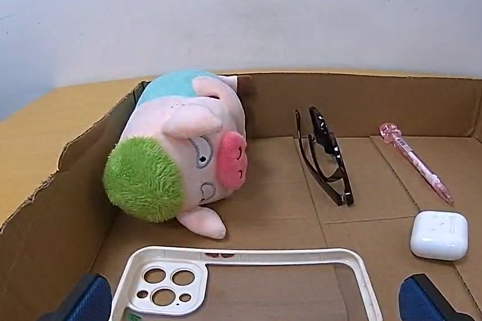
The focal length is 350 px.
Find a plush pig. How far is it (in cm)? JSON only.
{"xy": [182, 159], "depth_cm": 22.9}
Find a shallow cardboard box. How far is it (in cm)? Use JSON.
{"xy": [23, 238], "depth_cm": 15.5}
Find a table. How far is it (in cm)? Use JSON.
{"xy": [7, 148], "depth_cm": 45.7}
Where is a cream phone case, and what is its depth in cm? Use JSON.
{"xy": [244, 306], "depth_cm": 19.6}
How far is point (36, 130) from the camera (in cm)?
52.1
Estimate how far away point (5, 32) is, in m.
0.728
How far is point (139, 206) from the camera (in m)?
0.221
